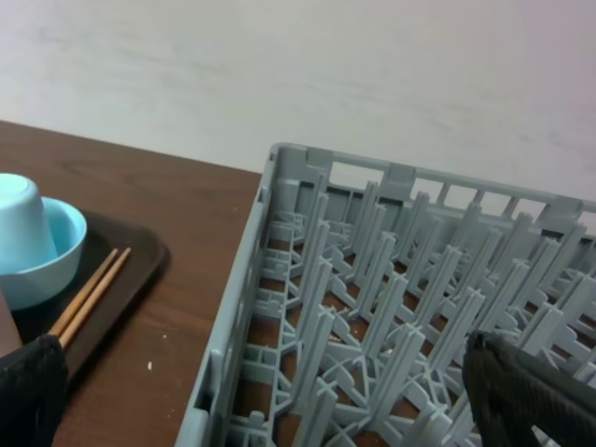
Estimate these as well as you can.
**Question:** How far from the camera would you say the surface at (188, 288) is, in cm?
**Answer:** It's 35.7 cm away.

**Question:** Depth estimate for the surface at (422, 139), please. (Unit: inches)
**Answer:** It's roughly 21.7 in from the lens.

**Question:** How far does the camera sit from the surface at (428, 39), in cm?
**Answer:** It's roughly 49.3 cm from the lens.

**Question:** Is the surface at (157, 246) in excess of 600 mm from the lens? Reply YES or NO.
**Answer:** NO

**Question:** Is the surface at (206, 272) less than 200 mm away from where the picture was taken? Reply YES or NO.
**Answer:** NO

